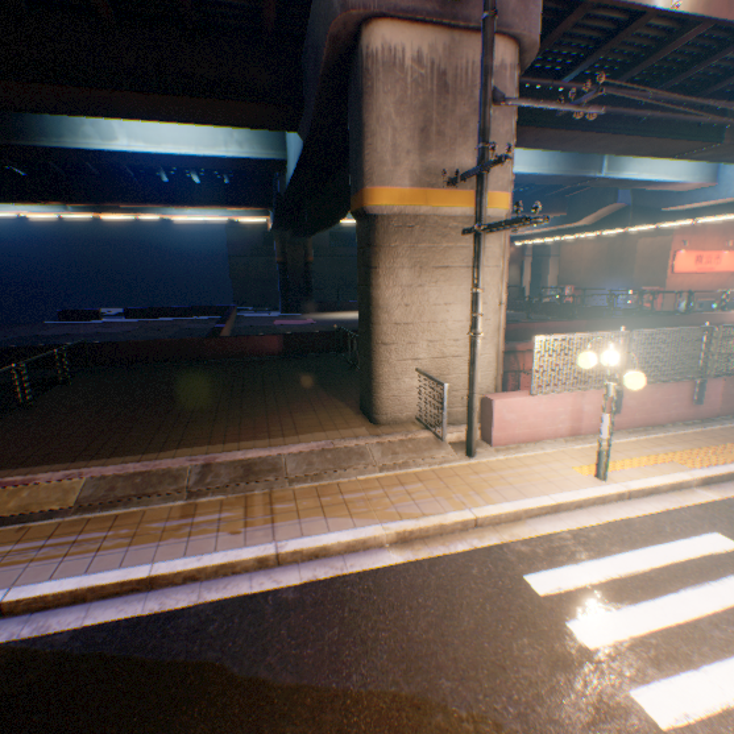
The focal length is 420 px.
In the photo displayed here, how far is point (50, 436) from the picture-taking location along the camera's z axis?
9.05 meters

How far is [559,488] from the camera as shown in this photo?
6.82 m

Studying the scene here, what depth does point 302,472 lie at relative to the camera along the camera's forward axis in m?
7.38

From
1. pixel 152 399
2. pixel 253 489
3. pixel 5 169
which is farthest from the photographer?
pixel 5 169

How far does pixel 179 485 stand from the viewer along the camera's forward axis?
6.95 m

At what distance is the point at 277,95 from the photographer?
11253 mm

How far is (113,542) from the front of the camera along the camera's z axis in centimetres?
564

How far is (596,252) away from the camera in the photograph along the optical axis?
3817 cm

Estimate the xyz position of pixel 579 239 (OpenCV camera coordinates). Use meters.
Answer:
(20.19, -12.10, 40.09)

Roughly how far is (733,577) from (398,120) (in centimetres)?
877

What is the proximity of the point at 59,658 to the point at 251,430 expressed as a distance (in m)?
5.32

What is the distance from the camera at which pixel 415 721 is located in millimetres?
3462

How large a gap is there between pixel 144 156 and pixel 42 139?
119 inches

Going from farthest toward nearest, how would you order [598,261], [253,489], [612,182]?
[598,261] > [612,182] > [253,489]

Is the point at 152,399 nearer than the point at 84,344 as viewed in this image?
Yes

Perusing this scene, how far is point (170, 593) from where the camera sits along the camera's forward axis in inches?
195

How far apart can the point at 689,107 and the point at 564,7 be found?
7715 millimetres

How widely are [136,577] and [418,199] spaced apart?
307 inches

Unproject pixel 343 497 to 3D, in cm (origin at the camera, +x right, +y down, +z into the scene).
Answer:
(-37, 208, 667)

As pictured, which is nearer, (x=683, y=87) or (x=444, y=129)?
(x=444, y=129)

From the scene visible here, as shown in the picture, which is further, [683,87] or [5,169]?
[5,169]

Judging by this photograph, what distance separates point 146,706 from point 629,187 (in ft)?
91.4

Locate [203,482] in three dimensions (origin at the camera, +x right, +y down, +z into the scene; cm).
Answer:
(-272, 194, 704)
